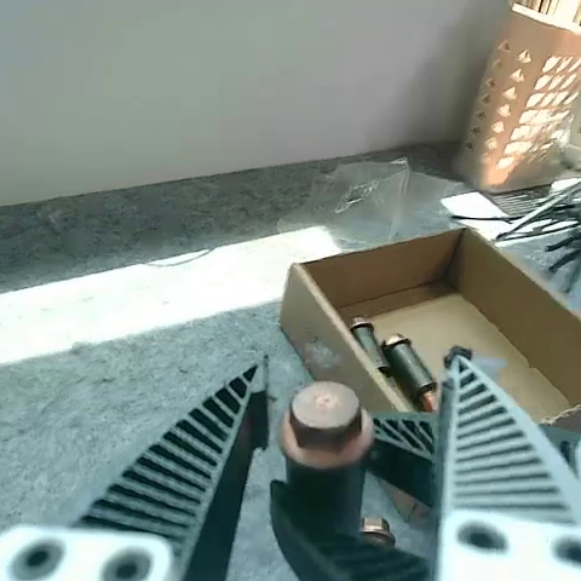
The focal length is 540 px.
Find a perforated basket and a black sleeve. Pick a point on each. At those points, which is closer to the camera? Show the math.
Perforated basket: at (539, 85), depth ≈ 49.6 cm
Black sleeve: at (328, 484), depth ≈ 11.8 cm
Compare the depths: 11.8 < 49.6
Closer to the camera: black sleeve
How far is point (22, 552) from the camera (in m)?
0.071
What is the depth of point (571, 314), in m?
0.339
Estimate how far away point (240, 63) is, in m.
0.468
